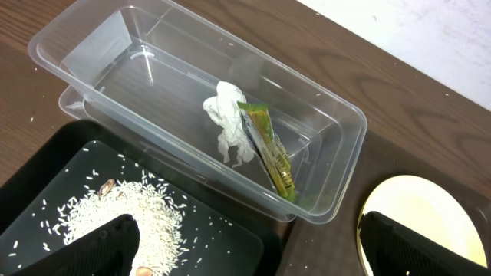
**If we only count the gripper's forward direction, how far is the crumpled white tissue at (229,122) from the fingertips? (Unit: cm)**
21.2 cm

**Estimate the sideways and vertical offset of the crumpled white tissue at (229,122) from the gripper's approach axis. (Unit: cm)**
2.2 cm left; 4.4 cm down

